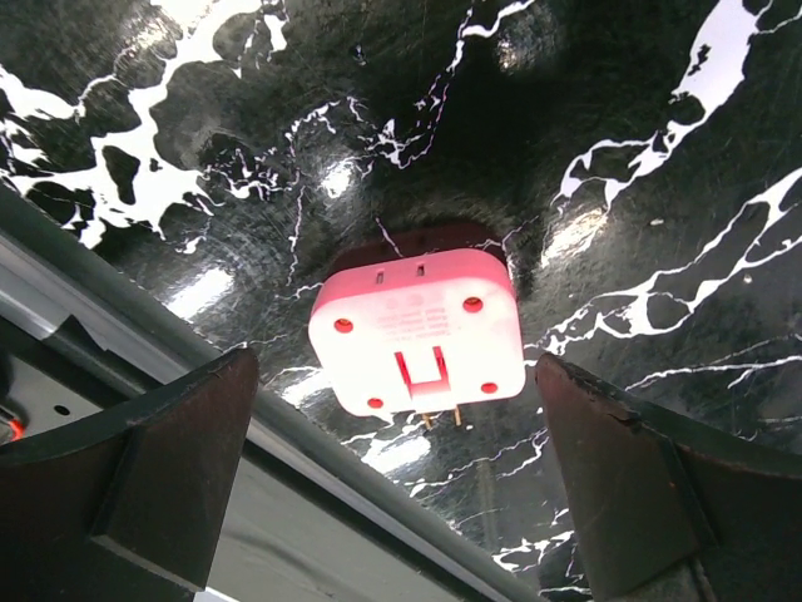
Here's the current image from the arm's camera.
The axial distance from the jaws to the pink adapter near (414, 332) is 0.7 centimetres.
